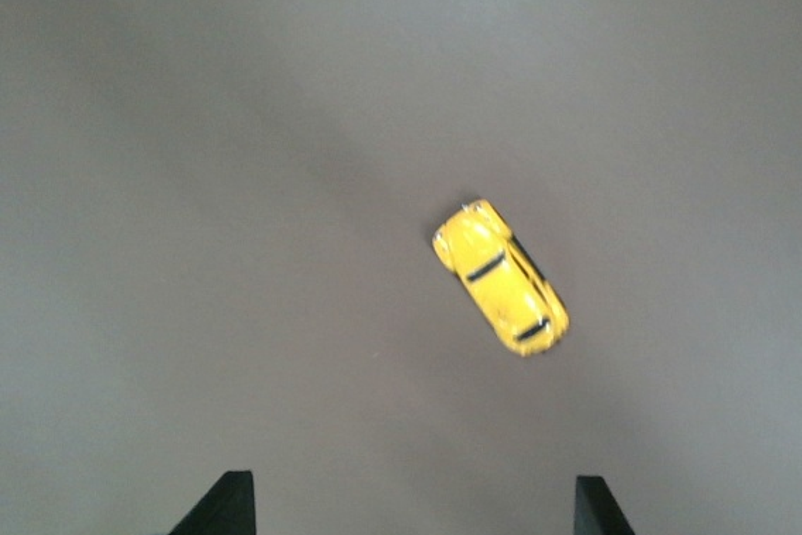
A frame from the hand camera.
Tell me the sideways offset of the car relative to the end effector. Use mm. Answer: right: 40
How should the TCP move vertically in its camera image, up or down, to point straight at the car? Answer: up
